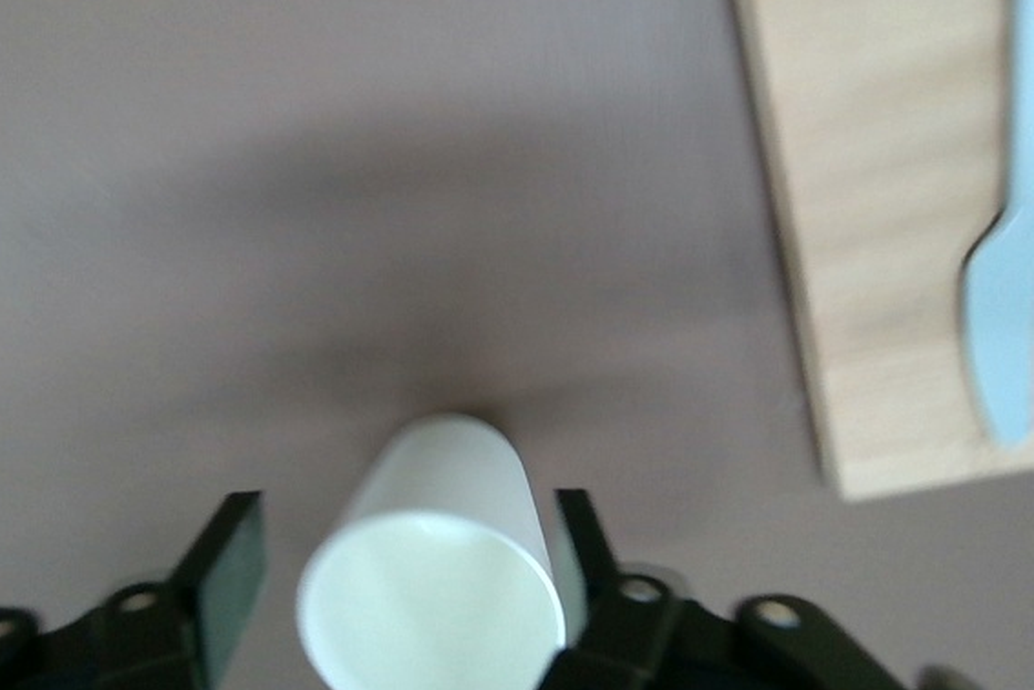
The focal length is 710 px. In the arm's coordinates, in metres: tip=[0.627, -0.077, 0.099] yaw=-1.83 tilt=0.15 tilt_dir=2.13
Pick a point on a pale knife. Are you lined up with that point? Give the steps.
Pale knife: at (1007, 329)
Spot straight below the gripper: (449, 365)
Offset right in the picture: about 0.186 m
Offset up in the picture: about 0.018 m
Picture right, in the arm's axes = (cos(yaw), sin(yaw)) = (cos(-1.83), sin(-1.83)) = (-0.256, -0.967)
Picture up, in the arm's axes = (-sin(yaw), cos(yaw)) = (0.967, -0.256)
Move = offset right * picture right + offset up * picture up = 0.186 * (-0.256, -0.967) + 0.018 * (0.967, -0.256) = (-0.030, -0.184) m
Goal = tip + move = (0.627, -0.077) + (-0.030, -0.184) = (0.597, -0.261) m
Distance to move = sqrt((-0.030)^2 + (-0.184)^2) = 0.186 m
Lined up (within 0.02 m)? 0.186 >= 0.02, so no
